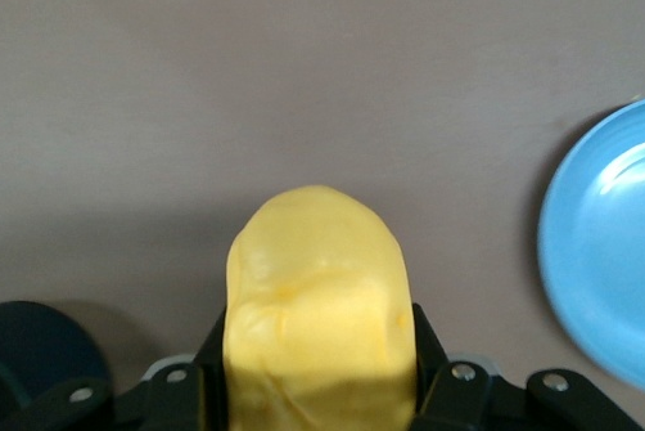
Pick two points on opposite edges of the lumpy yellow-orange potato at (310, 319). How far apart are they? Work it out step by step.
True size ≈ 4.8 cm
Opposite edges: (226, 319), (411, 319)
Apparent size = 411 - 226 = 185 px
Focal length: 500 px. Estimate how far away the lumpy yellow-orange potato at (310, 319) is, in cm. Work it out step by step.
Depth = focal length × true size / apparent size = 500 × 4.8 / 185 = 13.0 cm
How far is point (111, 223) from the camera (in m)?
0.378
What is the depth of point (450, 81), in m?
0.362
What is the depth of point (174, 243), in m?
0.373
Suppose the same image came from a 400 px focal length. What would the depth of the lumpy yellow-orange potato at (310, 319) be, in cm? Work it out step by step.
Depth = focal length × true size / apparent size = 400 × 4.8 / 185 = 10.4 cm
